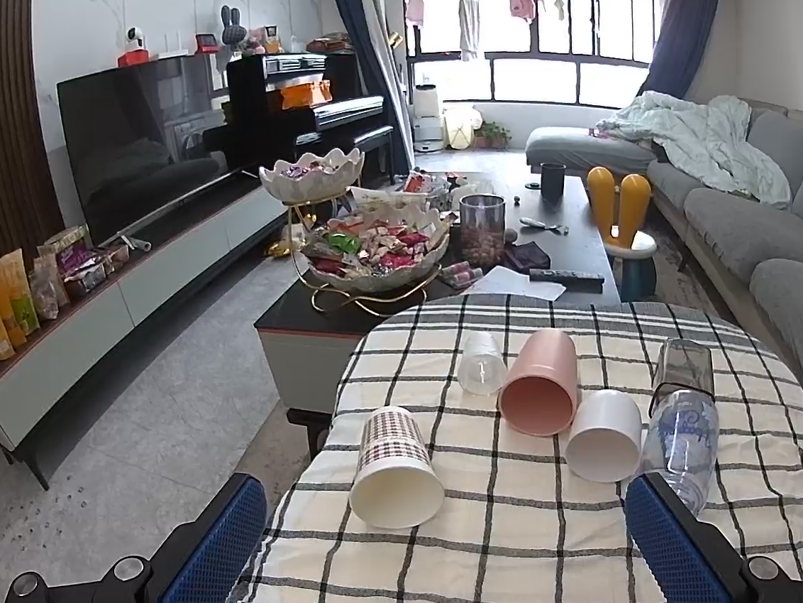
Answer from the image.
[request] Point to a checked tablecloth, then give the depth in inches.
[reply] (x=523, y=582), 11.6 inches
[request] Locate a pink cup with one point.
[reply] (x=542, y=383)
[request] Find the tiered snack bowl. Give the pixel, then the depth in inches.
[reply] (x=371, y=257), 30.4 inches
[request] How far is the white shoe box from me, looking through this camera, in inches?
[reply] No white shoe box in view
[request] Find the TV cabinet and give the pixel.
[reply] (x=116, y=295)
